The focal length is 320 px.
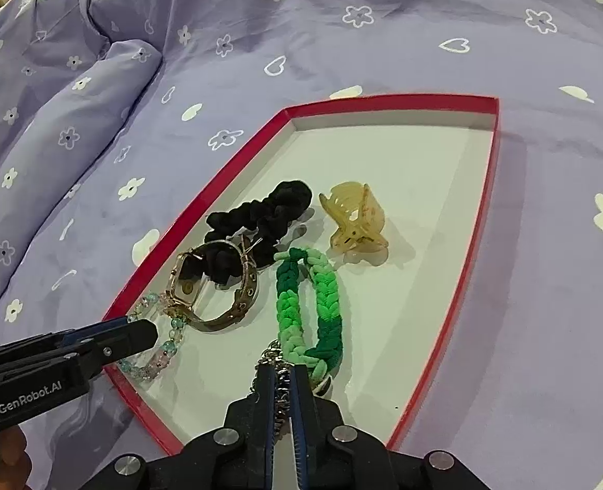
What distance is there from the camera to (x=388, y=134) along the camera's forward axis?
249mm

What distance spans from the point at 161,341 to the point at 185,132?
1.017ft

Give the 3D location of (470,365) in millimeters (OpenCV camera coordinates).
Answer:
(73, 48, 114)

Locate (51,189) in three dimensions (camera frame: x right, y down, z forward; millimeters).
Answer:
(-460, -124, 456)

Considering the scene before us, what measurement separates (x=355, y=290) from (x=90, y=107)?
0.63m

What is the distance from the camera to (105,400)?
16.0cm

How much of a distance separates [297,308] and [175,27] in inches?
25.61

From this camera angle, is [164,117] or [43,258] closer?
[43,258]

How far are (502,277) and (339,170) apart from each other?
14.6 cm

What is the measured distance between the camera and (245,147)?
0.933ft

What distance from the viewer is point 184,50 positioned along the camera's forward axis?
525 mm

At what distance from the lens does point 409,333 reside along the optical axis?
0.13 metres

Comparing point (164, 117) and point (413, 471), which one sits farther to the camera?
point (164, 117)

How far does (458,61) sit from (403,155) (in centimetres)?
15.8

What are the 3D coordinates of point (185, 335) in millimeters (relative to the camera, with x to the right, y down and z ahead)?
(-75, 57, 189)

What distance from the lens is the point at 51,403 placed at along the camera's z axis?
8.8 cm

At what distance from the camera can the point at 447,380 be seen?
4.49 inches

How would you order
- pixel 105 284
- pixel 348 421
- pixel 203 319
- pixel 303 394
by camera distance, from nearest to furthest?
pixel 303 394, pixel 348 421, pixel 203 319, pixel 105 284

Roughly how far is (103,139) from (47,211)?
182 mm

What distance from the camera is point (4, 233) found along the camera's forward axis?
383 millimetres

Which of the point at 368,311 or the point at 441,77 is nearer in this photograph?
the point at 368,311

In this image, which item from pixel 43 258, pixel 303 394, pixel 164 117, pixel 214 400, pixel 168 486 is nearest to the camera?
pixel 168 486

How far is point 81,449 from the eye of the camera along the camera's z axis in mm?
135
